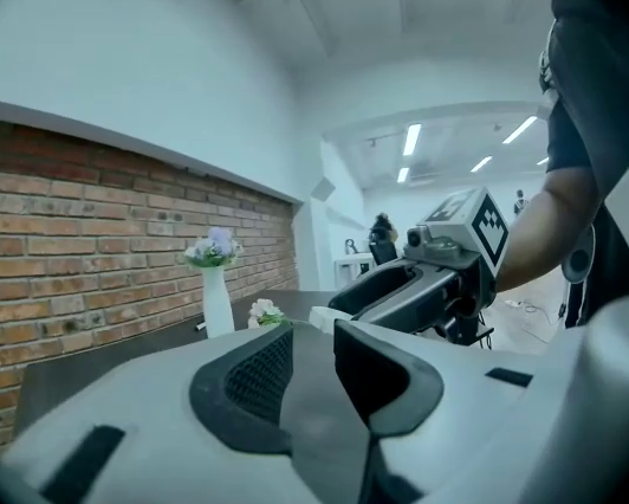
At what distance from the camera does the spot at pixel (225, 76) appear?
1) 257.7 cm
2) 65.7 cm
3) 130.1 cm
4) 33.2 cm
2
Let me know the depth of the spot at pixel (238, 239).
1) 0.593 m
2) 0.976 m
2
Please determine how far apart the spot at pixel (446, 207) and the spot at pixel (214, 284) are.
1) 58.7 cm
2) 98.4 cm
1
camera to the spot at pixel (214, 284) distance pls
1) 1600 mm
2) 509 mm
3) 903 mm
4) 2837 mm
2
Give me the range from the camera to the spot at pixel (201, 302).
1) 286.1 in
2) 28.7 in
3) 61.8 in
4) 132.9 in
2
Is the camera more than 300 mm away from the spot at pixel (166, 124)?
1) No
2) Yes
2
